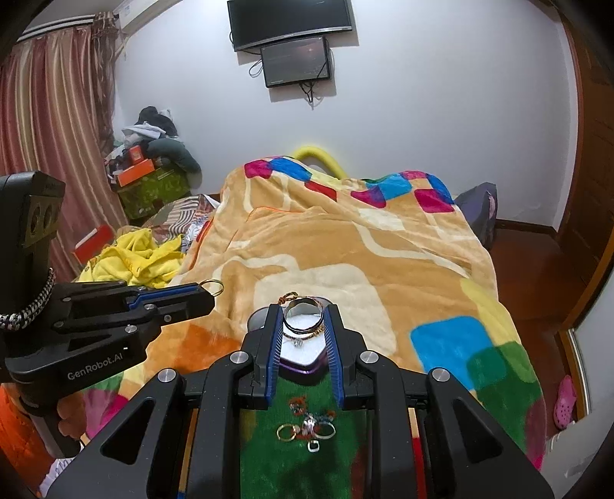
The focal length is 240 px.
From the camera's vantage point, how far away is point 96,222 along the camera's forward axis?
133.5cm

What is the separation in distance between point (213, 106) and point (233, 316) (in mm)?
1620

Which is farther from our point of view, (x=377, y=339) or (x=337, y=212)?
(x=337, y=212)

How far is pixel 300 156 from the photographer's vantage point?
55.78 inches

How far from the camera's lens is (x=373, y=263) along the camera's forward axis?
344 mm

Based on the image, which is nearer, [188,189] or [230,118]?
[230,118]

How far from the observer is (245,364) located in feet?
0.240

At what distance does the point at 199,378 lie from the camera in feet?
0.221

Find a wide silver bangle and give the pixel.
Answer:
(303, 315)

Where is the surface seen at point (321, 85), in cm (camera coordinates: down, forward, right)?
(-99.6, 114.1, 13.0)

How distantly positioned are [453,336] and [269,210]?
523mm

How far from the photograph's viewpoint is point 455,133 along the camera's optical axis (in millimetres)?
1071

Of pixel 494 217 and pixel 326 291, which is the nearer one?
pixel 326 291

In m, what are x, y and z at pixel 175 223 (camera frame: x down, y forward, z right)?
(-0.144, 1.023, -0.589)

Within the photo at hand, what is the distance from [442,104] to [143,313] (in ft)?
5.159

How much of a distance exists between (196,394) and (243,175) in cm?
72.5

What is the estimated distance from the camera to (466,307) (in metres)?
0.244

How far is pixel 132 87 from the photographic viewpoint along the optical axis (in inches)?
51.27
